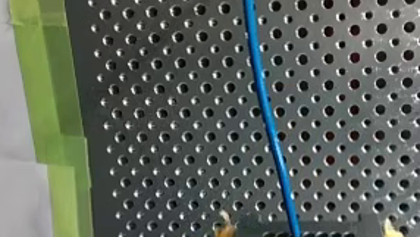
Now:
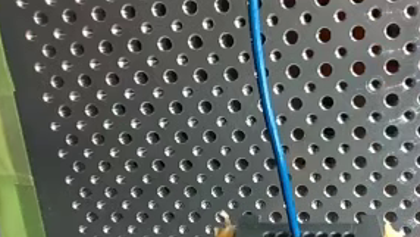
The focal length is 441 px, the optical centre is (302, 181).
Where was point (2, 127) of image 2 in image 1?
[76, 213]
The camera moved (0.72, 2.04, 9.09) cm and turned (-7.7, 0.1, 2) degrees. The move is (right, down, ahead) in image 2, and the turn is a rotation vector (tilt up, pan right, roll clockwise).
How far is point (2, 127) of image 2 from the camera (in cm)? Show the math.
Match in image 1: (76, 213)
Lens distortion: small
With the camera's turn undone = (76, 213) rotated by (7.7, -0.1, -2) degrees = (76, 162)
Shift in x = 76 - 2 = 74 px
Pixels from centre = 76 - 302 = -226 px
Depth = (focal length * move right - pixels from centre * move ahead) / shift = (441 * 0.72 - (-226) * 9.09) / 74 = (317.52 - (-2054.34)) / 74 = 2371.86 / 74 = 32.1 cm
